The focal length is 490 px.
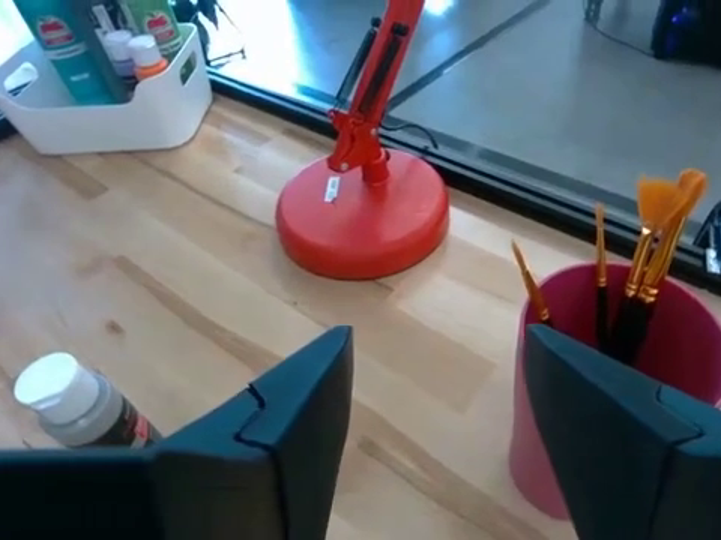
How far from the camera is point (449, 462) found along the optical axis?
0.277m

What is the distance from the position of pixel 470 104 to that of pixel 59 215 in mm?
1933

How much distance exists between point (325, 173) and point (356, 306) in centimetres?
13.6

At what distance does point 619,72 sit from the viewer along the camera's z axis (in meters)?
2.155

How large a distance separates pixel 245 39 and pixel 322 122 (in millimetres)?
2718

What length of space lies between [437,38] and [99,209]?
254.0cm

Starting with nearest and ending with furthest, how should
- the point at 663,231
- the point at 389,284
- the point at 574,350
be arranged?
the point at 574,350, the point at 663,231, the point at 389,284

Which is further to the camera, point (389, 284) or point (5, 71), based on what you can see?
point (5, 71)

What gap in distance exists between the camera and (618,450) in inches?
2.64

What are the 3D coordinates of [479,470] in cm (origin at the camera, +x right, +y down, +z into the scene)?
(6.8, 11.3, 27.2)

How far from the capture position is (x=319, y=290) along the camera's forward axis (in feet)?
1.248

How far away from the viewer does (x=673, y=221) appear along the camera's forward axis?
0.171 metres

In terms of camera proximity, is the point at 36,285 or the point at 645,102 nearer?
the point at 36,285

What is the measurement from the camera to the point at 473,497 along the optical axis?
26.3cm

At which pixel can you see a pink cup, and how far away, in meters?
[691, 345], 0.183 meters

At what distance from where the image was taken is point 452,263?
1.250 ft

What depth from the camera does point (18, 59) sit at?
0.570 m

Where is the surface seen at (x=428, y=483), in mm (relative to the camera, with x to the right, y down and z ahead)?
(39, 120, 271)
